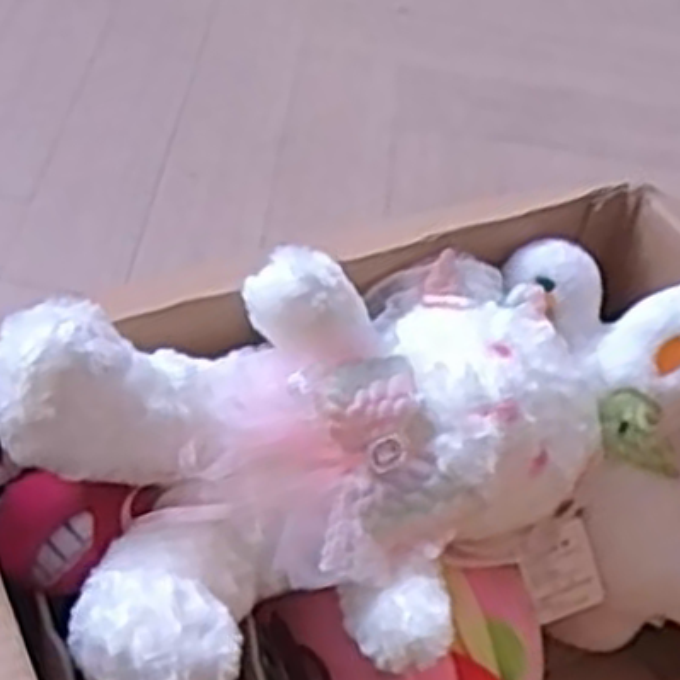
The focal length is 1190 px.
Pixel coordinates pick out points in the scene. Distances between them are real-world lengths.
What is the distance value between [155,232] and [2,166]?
148mm

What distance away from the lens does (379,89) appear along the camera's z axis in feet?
3.835

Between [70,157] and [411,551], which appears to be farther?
[70,157]

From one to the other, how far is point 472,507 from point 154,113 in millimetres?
609

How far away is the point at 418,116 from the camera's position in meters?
1.159

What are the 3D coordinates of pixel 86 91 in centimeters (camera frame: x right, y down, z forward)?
(-24.3, -23.8, 110.9)

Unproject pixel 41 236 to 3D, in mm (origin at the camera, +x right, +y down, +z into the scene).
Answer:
(-256, -89, 996)

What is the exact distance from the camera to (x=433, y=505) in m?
0.569

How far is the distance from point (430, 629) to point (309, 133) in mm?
664

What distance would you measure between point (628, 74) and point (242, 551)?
34.28 inches

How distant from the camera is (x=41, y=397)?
0.474 metres

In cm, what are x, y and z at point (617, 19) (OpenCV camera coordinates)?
(30.2, -35.3, 133.5)

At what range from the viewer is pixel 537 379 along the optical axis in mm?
582

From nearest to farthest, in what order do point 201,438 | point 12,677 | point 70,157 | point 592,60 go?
point 12,677
point 201,438
point 70,157
point 592,60

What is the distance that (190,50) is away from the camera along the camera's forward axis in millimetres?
1134

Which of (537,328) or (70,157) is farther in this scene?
(70,157)

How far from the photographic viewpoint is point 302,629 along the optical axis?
1.995 ft

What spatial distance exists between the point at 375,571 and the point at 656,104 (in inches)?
32.39

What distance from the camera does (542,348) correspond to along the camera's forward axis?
0.605 metres

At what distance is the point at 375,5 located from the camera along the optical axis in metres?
1.258

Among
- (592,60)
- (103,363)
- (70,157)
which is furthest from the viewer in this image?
(592,60)

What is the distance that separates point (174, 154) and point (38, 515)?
54.8 centimetres

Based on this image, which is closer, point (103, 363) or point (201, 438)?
point (103, 363)
